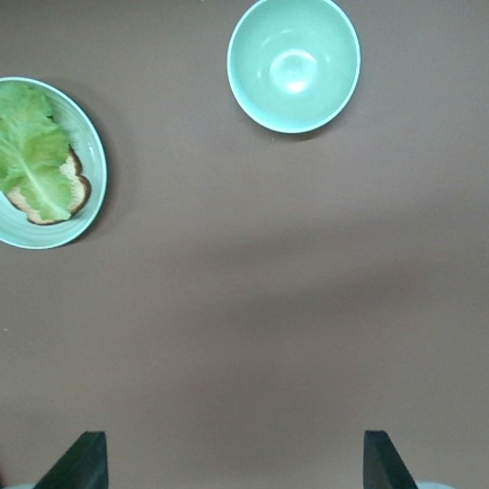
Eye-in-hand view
Is 70 centimeters more than the distance from the fingertips to the light blue cup near x=294, y=51? Reply YES or NO.
YES

